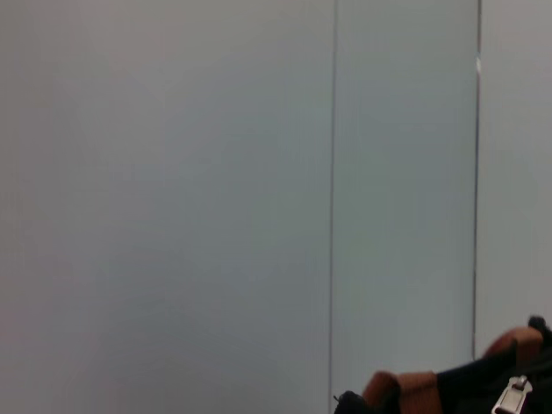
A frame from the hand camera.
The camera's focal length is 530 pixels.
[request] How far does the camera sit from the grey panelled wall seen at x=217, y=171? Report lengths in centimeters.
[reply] 52
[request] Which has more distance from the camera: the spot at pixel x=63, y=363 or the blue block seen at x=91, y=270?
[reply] not in the image
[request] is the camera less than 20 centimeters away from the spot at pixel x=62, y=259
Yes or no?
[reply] no
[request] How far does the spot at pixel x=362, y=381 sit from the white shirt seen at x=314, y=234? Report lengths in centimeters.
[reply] not in this picture
